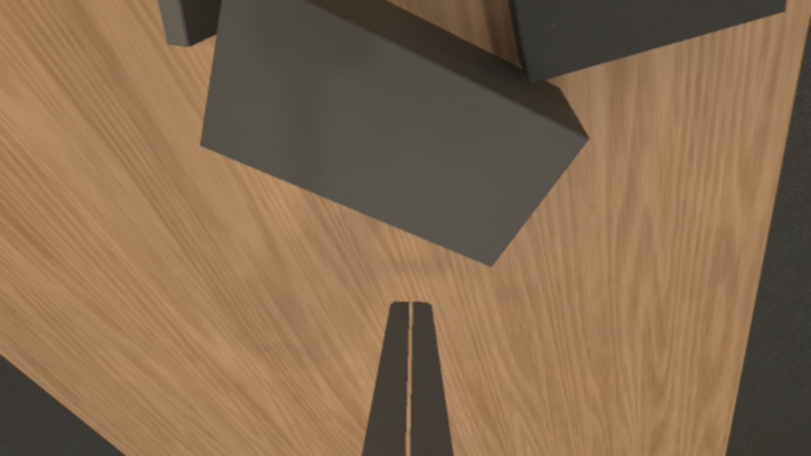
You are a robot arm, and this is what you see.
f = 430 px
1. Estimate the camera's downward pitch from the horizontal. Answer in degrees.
54
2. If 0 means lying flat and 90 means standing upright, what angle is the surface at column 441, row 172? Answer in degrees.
0
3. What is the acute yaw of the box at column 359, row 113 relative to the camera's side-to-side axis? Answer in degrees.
24
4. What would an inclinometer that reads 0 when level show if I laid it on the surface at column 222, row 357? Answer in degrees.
0
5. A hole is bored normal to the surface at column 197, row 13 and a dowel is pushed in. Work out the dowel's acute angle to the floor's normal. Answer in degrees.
90
